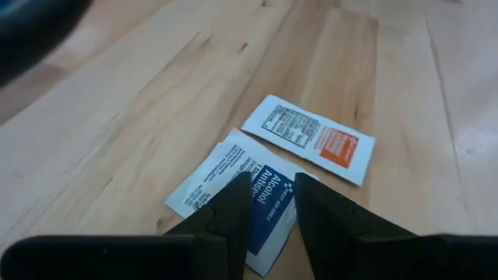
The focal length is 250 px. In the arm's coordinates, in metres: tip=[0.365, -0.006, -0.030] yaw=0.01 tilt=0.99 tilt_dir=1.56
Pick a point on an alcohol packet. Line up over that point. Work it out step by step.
Alcohol packet: pixel (267, 204)
Spot straight below the gripper: (273, 187)
Gap right in the image ≈ -0.003 m
Gap up in the image ≈ -0.008 m
Image right, in the arm's axes = (cos(yaw), sin(yaw)) = (cos(0.01), sin(0.01)) = (1.000, 0.010)
Image up, in the arm's axes = (-sin(yaw), cos(yaw)) = (-0.010, 1.000)
Move = gap right * image right + gap up * image up = -0.003 * (1.000, 0.010) + (-0.008) * (-0.010, 1.000) = (-0.003, -0.008) m
Goal = tip + move = (0.365, -0.006) + (-0.003, -0.008) = (0.362, -0.014) m
Length of the move = sqrt((-0.003)^2 + (-0.008)^2) = 0.009 m
Lined up already (within 0.02 m)? 0.009 < 0.02, so yes
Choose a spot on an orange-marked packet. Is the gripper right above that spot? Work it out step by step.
Orange-marked packet: pixel (308, 139)
Spot straight below the gripper: (273, 187)
Gap right in the image ≈ 0.019 m
Gap up in the image ≈ 0.027 m
Image right, in the arm's axes = (cos(yaw), sin(yaw)) = (cos(0.01), sin(0.01)) = (1.000, 0.010)
Image up, in the arm's axes = (-sin(yaw), cos(yaw)) = (-0.010, 1.000)
Move = gap right * image right + gap up * image up = 0.019 * (1.000, 0.010) + 0.027 * (-0.010, 1.000) = (0.019, 0.027) m
Goal = tip + move = (0.365, -0.006) + (0.019, 0.027) = (0.384, 0.021) m
Length of the move = sqrt(0.019^2 + 0.027^2) = 0.033 m
Lined up (within 0.02 m)? 0.033 >= 0.02, so no
